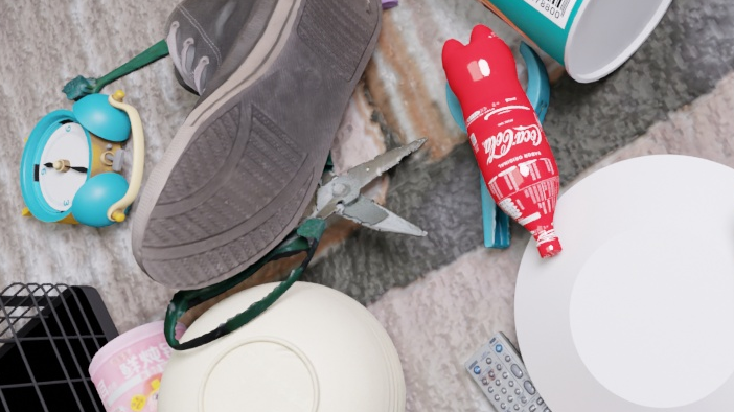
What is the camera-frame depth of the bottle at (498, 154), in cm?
54.8
